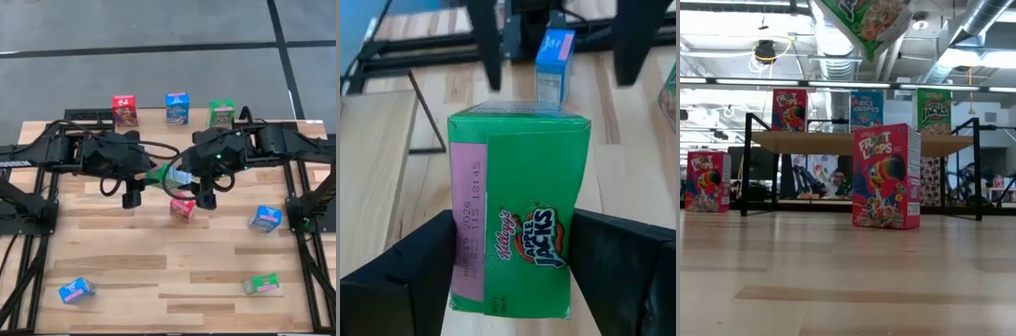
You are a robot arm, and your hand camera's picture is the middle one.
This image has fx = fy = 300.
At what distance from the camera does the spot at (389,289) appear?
Somewhere near 5.0 centimeters.
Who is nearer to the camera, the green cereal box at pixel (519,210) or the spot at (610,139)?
The green cereal box at pixel (519,210) is nearer the lens.
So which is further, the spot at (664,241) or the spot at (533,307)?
The spot at (533,307) is the farther one.
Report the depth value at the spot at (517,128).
Roughly 9.0 centimeters.
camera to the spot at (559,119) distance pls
That's 9.1 centimeters.
